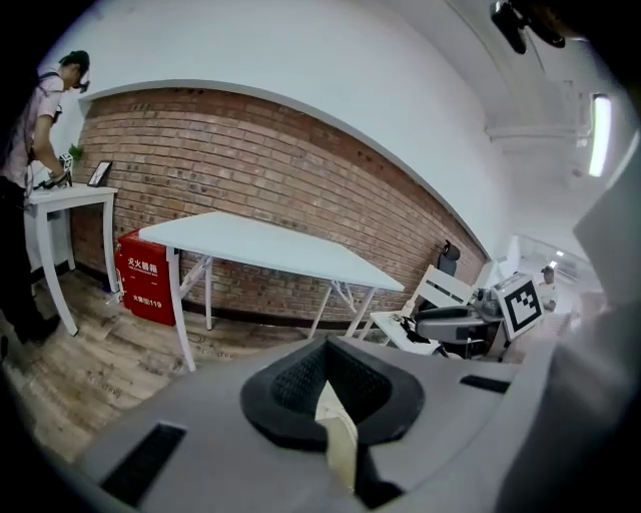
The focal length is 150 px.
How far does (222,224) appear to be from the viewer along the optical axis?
50.5 centimetres

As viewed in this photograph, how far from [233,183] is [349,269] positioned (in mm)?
759

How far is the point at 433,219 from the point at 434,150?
62.3 cm

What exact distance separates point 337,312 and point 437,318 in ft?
3.53

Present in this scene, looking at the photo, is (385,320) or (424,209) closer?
(385,320)

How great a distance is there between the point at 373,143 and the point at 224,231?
0.93m

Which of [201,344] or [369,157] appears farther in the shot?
[369,157]

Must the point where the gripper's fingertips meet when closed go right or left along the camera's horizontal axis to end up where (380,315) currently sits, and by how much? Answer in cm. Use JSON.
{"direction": "right", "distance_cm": 37.0}

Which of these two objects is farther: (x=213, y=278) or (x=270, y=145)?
(x=213, y=278)

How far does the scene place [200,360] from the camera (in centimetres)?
59.0

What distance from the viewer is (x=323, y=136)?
75.5cm

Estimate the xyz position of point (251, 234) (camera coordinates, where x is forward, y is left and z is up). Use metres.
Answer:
(0.508, 0.251, 0.083)

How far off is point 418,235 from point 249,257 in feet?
4.54

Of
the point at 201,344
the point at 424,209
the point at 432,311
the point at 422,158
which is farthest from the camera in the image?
the point at 424,209

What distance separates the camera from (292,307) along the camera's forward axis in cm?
108.6

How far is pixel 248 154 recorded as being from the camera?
68.3cm

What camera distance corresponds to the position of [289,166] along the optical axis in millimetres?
771

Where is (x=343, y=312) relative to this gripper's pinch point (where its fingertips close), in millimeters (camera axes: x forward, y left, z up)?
(1148, -174, -415)

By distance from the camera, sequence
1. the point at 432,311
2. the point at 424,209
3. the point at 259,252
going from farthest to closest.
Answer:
the point at 424,209
the point at 259,252
the point at 432,311

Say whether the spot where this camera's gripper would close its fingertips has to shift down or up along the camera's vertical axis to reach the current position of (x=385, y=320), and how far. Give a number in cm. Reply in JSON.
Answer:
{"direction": "down", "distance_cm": 33.7}

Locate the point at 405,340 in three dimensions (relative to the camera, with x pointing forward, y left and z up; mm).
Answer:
(714, -460, -455)

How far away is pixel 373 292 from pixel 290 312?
0.72m

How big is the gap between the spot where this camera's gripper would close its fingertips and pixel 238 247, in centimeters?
33.3

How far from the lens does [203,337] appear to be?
28.74 inches

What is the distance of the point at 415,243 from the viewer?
1.24 meters

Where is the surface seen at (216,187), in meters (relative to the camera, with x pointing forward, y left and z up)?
(0.688, 0.580, 0.388)

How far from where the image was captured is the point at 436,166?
89.3cm
